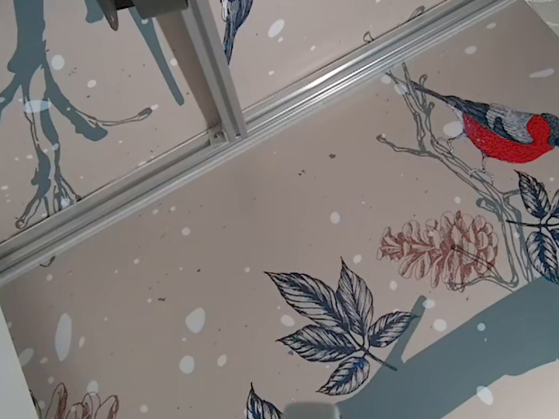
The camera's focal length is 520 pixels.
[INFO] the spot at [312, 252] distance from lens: 773 millimetres.
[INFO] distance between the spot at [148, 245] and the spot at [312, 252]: 254 millimetres.
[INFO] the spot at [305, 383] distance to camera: 705 millimetres.
